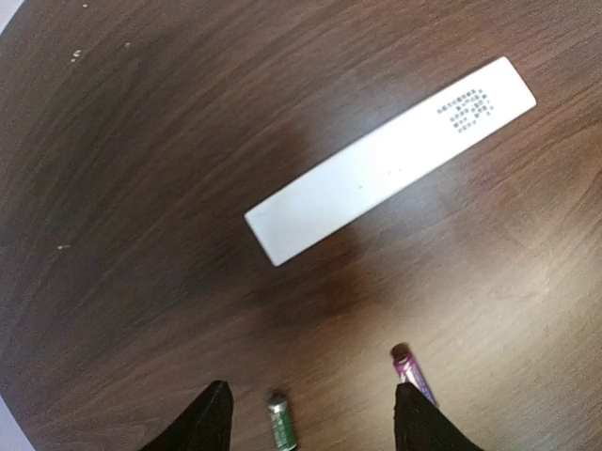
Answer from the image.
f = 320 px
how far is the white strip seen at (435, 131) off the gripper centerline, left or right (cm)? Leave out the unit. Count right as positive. 5.5
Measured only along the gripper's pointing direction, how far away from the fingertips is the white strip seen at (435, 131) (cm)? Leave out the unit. 7.4
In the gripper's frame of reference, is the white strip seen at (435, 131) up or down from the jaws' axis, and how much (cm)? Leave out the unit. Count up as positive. 7.6
